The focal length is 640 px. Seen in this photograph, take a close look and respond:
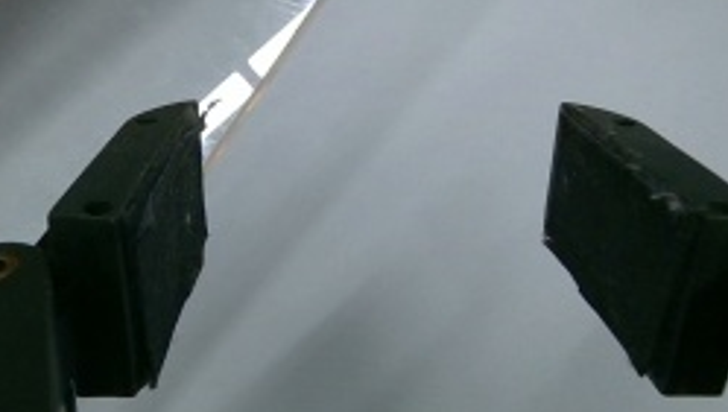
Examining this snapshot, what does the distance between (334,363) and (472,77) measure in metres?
0.089

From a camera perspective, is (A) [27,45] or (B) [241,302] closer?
(B) [241,302]

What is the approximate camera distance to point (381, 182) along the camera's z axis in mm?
159

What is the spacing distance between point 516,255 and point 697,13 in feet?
0.370

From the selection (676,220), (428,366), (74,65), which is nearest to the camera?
(676,220)

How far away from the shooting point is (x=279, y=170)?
0.158 metres

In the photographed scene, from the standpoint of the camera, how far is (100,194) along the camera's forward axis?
7.2 centimetres

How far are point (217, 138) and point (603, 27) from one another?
12.3 centimetres

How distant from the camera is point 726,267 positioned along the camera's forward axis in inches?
2.91

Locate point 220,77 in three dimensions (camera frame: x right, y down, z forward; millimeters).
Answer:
(-39, -35, 170)

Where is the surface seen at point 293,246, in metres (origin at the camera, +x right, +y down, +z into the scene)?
(-0.016, 0.009, 0.148)

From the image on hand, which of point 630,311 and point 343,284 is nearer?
point 630,311

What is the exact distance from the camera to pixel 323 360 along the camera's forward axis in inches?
5.37

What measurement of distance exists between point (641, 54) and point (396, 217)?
97mm

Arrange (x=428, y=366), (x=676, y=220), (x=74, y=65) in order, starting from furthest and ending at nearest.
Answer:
(x=74, y=65)
(x=428, y=366)
(x=676, y=220)

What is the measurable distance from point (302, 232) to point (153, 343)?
0.250ft

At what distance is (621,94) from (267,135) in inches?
3.97

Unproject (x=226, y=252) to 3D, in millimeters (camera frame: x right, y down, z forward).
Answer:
(-32, 11, 146)

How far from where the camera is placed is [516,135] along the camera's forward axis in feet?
0.560

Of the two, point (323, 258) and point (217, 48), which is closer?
point (323, 258)

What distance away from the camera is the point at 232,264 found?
0.474ft

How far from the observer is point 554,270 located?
0.501 feet

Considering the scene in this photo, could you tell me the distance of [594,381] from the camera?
0.463 ft
